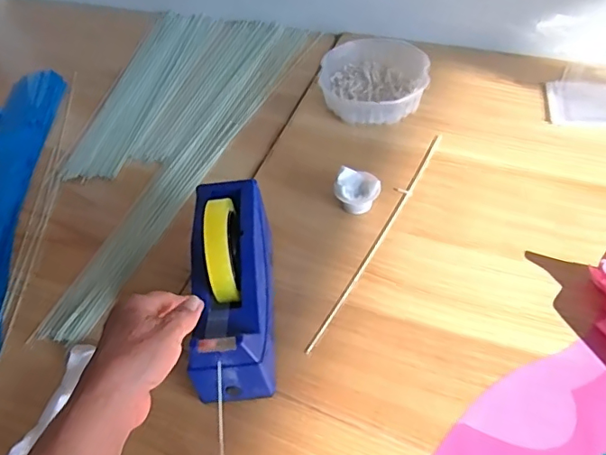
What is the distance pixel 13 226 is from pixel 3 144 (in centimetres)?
17.8

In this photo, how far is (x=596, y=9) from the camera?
733mm

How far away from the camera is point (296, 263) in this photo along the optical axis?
58.7 centimetres

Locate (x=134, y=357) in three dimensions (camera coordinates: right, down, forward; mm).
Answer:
(-106, 82, 325)

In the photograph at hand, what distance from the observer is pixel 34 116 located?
0.811 metres

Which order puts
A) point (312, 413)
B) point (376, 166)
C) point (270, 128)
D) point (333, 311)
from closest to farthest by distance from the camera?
point (312, 413), point (333, 311), point (376, 166), point (270, 128)

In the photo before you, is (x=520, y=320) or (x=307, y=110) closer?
(x=520, y=320)

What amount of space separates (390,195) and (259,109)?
26.8cm

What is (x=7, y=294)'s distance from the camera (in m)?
0.595

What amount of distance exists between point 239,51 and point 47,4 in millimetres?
539

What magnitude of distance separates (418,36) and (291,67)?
22.8 cm

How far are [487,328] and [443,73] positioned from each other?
1.451ft

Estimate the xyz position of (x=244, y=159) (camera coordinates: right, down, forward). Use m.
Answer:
(-0.080, -0.094, 0.709)

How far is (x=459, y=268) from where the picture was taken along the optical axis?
1.871ft

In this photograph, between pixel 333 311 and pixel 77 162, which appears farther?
pixel 77 162

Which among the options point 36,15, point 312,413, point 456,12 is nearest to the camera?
point 312,413

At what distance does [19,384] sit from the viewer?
1.729 ft

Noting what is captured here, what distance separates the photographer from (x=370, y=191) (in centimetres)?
60.7

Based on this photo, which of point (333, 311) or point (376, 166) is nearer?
point (333, 311)

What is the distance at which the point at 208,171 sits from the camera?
2.284 ft

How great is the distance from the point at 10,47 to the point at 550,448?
1223mm

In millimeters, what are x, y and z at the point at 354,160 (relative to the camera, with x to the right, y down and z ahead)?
(70, -90, 691)

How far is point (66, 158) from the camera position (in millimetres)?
741
